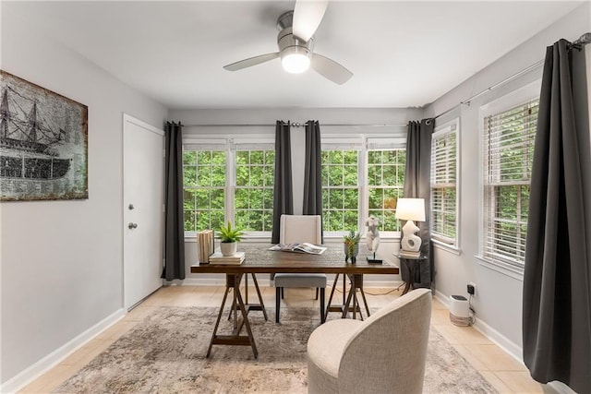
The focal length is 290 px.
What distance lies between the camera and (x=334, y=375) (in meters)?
1.47

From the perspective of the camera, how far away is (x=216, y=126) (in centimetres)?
427

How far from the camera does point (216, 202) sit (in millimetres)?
4348

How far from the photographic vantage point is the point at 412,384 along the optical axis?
1399 millimetres

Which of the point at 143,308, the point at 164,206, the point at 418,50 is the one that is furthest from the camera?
the point at 164,206

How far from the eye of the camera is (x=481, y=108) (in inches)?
112

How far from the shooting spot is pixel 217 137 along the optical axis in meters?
4.26

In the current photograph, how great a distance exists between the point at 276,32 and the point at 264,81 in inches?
39.1

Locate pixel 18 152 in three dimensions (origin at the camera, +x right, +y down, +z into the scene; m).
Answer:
(-1.91, -0.31, 2.01)

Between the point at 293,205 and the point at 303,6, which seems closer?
the point at 303,6

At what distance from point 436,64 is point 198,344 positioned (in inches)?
132

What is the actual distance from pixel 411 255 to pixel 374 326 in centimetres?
258

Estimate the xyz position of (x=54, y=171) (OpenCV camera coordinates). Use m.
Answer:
(-1.90, -0.20, 2.30)

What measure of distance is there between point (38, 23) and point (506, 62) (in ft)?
12.1

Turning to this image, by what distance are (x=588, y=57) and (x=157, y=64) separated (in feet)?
10.8

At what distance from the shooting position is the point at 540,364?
1.88 m

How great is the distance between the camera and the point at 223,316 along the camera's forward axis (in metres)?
3.13

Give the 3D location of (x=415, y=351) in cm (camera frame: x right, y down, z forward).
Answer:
(56, 73, 138)

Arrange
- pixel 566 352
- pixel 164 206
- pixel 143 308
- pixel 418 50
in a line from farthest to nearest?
pixel 164 206
pixel 143 308
pixel 418 50
pixel 566 352

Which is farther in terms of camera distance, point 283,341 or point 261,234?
point 261,234

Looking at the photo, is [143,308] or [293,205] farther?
[293,205]

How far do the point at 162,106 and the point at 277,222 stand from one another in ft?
7.49

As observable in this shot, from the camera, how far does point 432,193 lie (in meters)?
3.94
